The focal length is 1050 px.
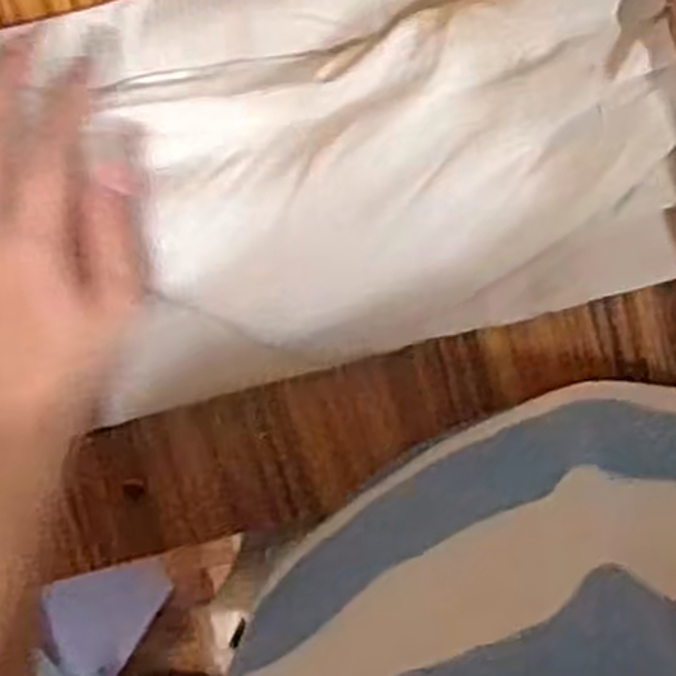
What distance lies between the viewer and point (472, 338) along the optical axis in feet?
1.72

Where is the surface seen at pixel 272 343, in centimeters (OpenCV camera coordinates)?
(-3.2, 0.1, 52.0)

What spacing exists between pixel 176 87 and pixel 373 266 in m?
0.13

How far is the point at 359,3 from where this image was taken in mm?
485

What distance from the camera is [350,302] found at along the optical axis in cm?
51.0

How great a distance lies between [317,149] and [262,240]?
5.0 cm

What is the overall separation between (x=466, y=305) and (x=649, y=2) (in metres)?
0.17

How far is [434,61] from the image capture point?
46.2 cm

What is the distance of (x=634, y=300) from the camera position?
1.694 ft

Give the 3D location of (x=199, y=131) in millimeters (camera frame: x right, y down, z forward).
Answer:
(-65, -99, 493)

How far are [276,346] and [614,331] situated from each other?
0.554ft

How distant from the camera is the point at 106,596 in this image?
1247 mm

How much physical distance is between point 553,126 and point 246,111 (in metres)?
0.14

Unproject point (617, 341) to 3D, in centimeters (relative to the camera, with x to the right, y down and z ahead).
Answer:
(14.1, 0.1, 52.1)

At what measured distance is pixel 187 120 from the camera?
1.624 ft

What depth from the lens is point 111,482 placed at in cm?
55.5

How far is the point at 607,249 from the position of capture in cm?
50.9

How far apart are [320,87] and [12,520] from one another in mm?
229
